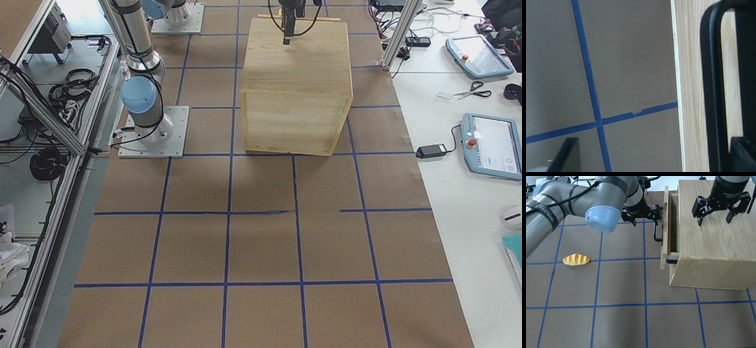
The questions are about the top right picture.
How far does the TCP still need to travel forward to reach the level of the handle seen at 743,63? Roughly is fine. 3 cm
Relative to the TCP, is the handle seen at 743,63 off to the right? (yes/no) yes
